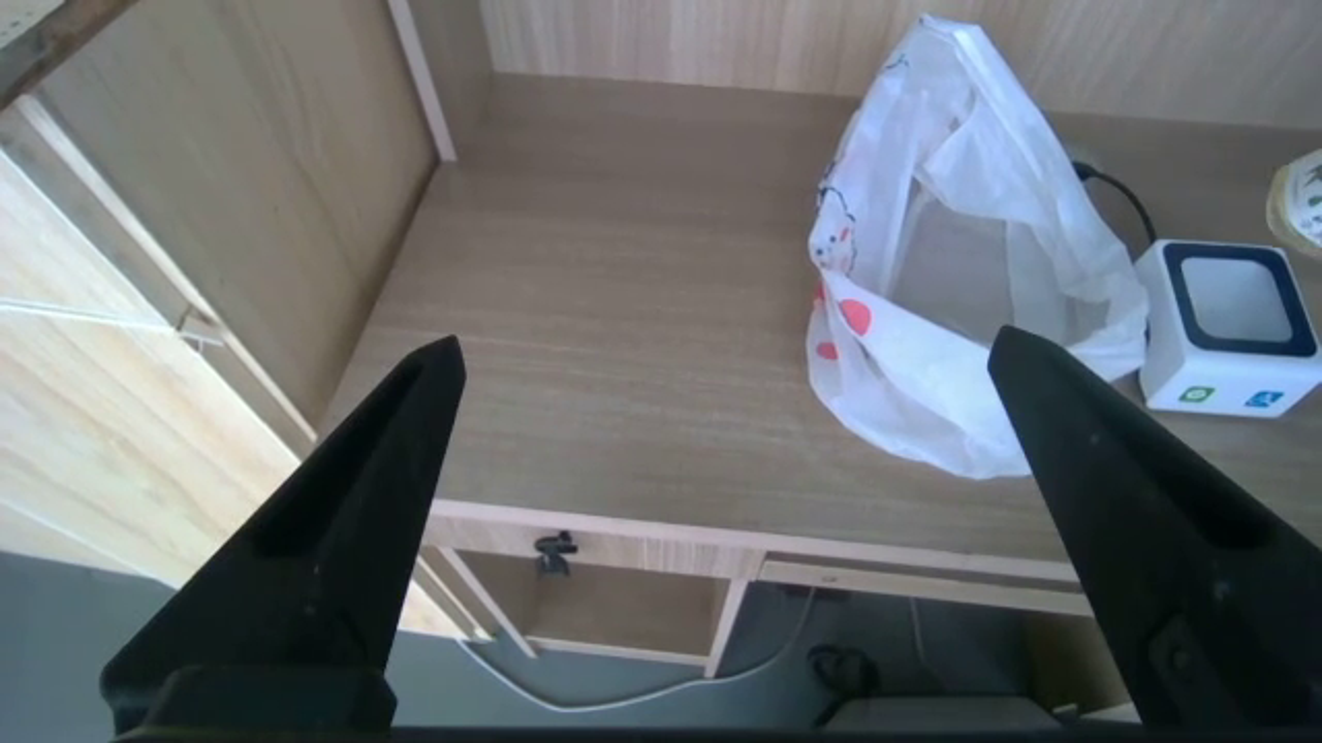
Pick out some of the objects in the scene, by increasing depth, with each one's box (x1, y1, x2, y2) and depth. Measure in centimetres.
1. white square device: [1136, 239, 1322, 417]; 44.9 cm
2. small black clamp: [535, 530, 578, 576]; 47.8 cm
3. white plastic bag: [808, 17, 1148, 479]; 57.5 cm
4. black cable: [808, 644, 880, 729]; 103.1 cm

